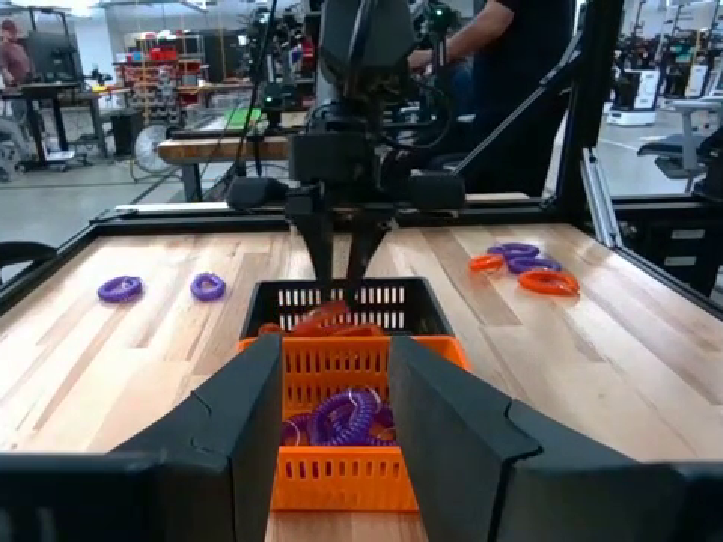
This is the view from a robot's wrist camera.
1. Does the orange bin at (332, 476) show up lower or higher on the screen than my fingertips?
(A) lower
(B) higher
(A)
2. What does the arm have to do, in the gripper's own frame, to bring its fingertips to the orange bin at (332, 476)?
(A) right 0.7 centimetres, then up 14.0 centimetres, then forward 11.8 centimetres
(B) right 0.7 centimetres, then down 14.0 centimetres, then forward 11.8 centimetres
(B)
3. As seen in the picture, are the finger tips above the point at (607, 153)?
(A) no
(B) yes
(A)
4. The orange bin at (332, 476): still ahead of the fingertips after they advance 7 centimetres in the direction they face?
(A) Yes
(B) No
(A)
